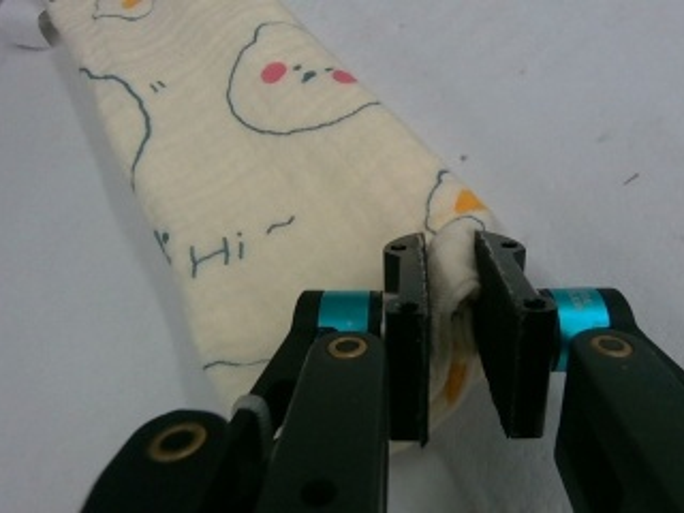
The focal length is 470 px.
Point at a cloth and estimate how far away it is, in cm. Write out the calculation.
Pixel: (283, 176)
Endpoints: (160, 248), (415, 137)
Size in the image = sqrt((415 - 160)^2 + (248 - 137)^2) = 278 px
Real size ≈ 7.1 cm
Depth = focal length * real size / size in the image = 470 * 7.1 / 278 = 12.0 cm
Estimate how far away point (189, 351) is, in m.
0.127
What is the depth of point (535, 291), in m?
0.075
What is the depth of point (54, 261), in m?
0.156
